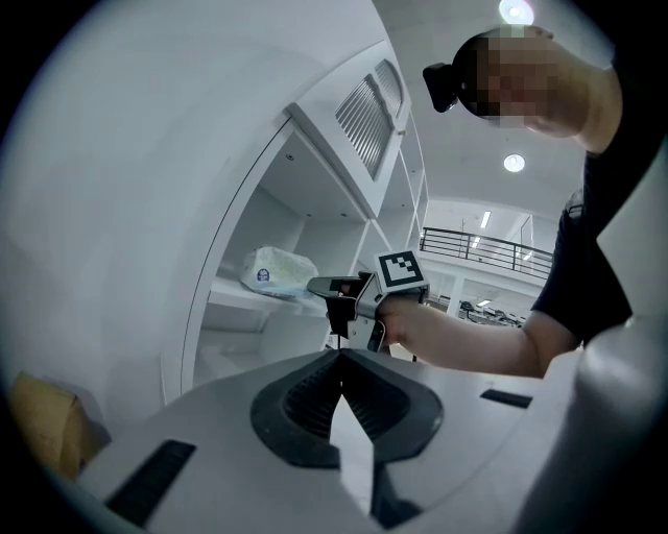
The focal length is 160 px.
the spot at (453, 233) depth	13.8 feet
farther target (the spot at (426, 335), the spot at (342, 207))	the spot at (342, 207)
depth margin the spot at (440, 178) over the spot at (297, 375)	13.2 feet
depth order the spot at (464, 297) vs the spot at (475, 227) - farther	the spot at (475, 227)
